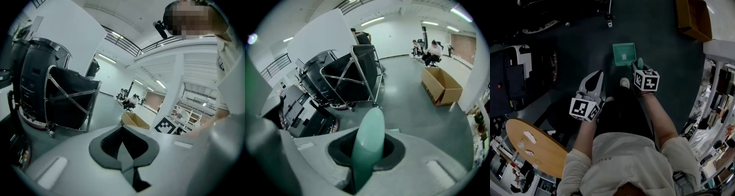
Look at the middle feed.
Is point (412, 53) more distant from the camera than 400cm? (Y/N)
N
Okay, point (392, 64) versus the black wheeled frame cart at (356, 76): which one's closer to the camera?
Pretty sure it's the black wheeled frame cart at (356, 76).
